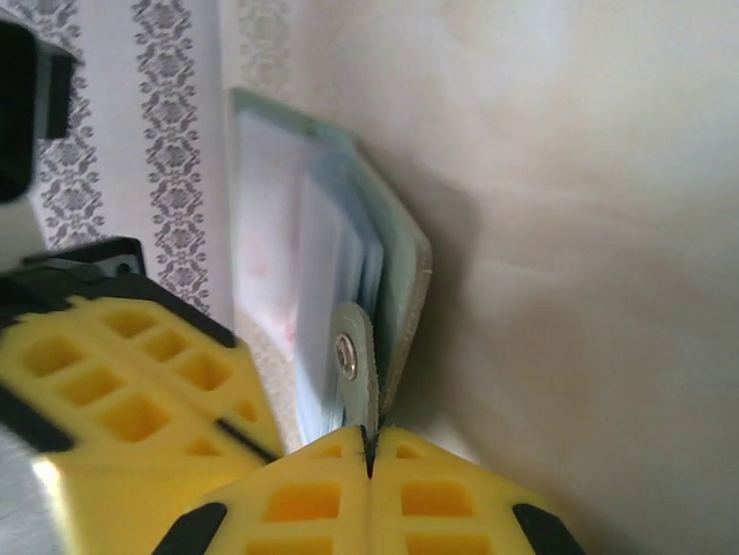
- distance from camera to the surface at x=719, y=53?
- around 4.5cm
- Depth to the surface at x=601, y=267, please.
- around 6.1cm
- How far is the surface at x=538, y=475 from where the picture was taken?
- around 7.5cm
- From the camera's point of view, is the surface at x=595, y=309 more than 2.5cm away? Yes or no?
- yes
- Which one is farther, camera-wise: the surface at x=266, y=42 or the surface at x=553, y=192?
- the surface at x=266, y=42
